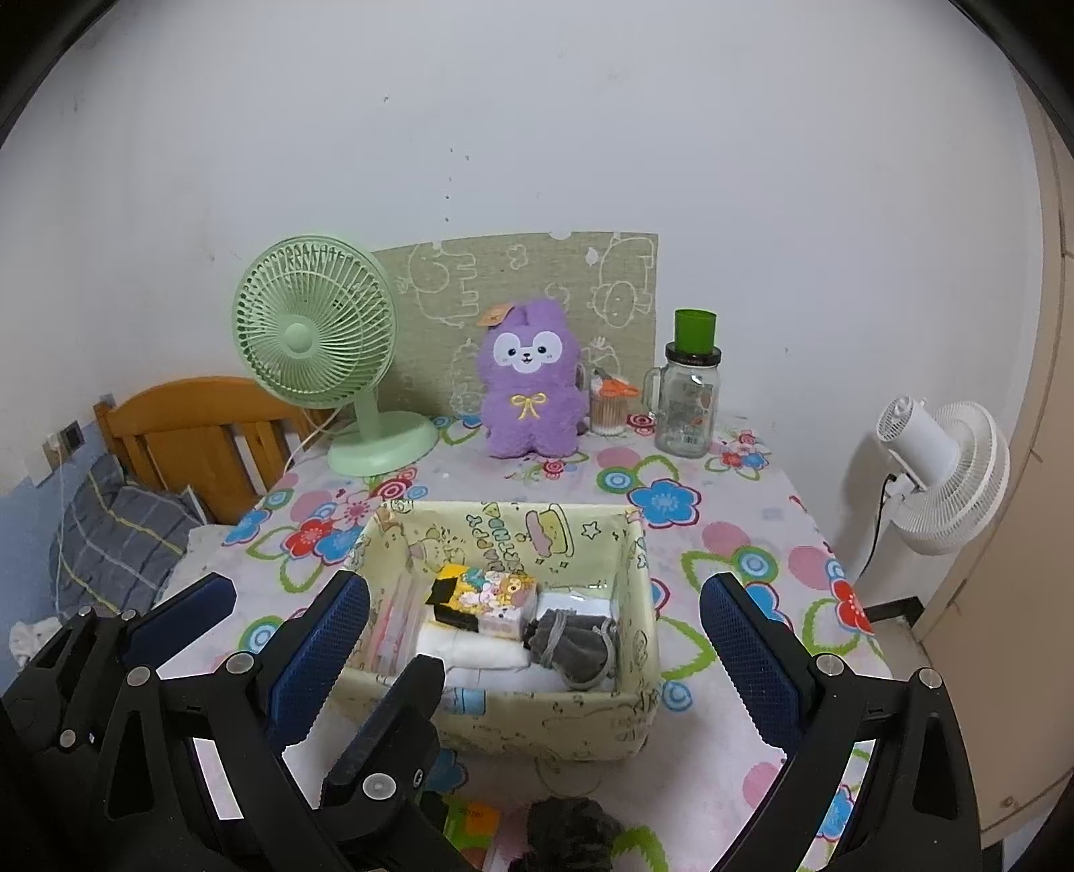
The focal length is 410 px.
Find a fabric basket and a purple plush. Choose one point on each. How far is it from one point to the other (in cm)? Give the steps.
Fabric basket: pixel (623, 729), depth ~ 17.5 cm
Purple plush: pixel (530, 380), depth ~ 51.8 cm
Gap in the image plane ~ 24.3 cm
Depth gap = 51.8 - 17.5 = 34.3 cm
Distance = sqrt(gap in the image plane**2 + depth gap**2) = sqrt(24.3**2 + 34.3**2) = 42.0 cm
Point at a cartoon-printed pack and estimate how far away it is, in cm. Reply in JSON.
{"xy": [489, 595], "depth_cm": 28.3}
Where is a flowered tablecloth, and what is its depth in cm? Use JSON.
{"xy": [738, 537], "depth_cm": 38.3}
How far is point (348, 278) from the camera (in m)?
0.378
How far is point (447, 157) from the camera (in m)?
0.469
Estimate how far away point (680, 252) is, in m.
0.518
